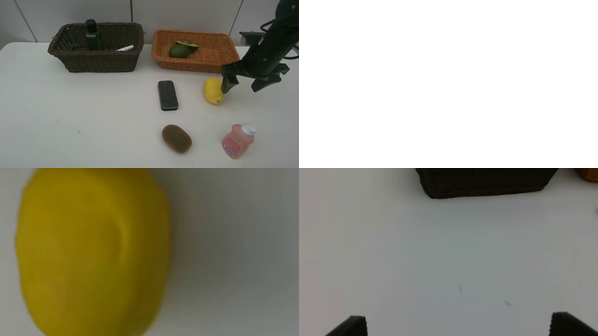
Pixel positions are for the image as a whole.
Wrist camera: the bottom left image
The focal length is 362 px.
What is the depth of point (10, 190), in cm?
18.6
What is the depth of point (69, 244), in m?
0.129
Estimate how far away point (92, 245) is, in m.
0.130
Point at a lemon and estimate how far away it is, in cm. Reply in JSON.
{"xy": [93, 257], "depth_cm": 13.1}
